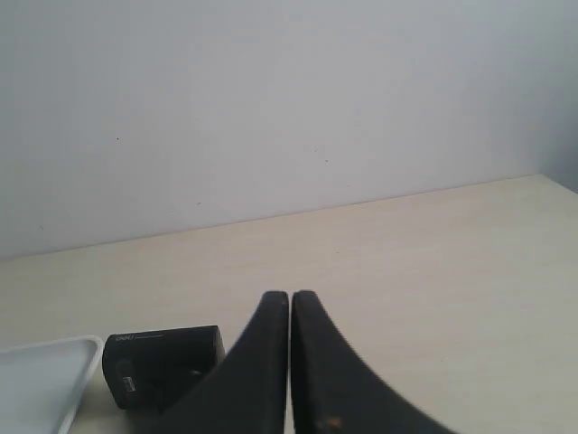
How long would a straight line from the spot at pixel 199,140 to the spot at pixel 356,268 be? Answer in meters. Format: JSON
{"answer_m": 0.291}
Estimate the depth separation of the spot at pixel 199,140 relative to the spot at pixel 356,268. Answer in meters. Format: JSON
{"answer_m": 0.103}
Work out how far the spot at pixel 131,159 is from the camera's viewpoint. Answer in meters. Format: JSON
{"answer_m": 0.652}
